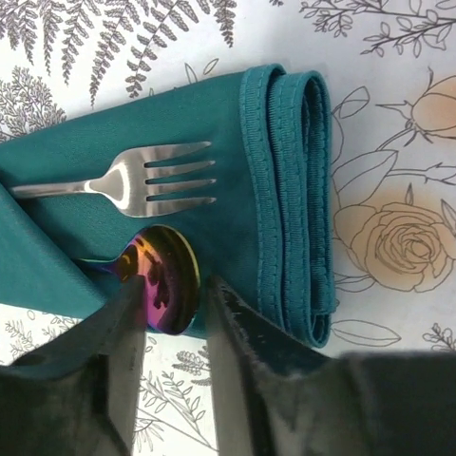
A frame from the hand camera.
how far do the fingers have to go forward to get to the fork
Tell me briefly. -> 3.2 centimeters.
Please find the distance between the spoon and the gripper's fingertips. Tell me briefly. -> Around 1.7 centimeters, I'd say.
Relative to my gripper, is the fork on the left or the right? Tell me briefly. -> Should be left.
